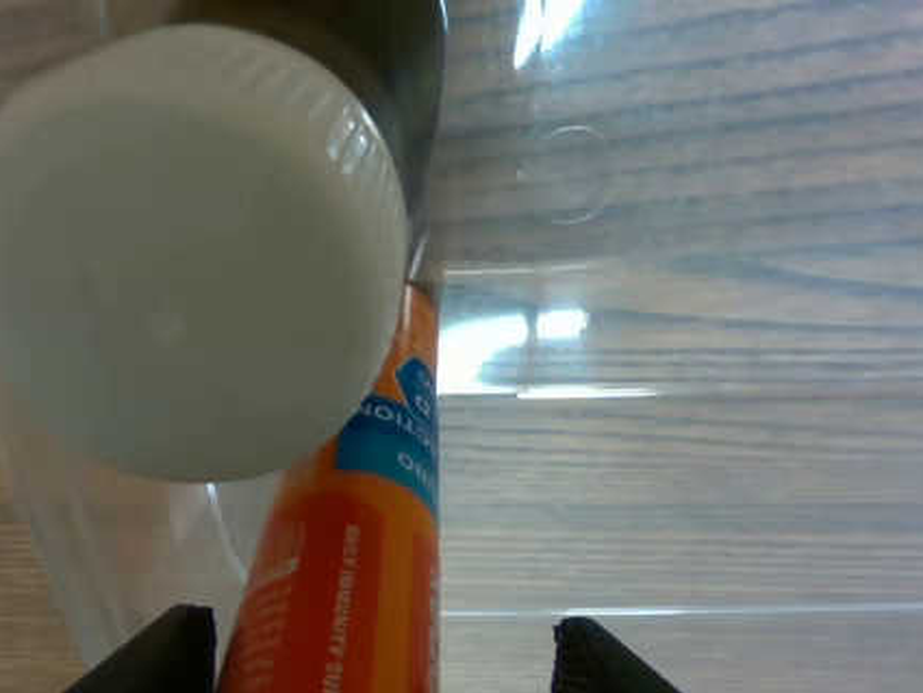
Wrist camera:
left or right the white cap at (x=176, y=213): left
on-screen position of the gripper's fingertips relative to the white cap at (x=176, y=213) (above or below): below
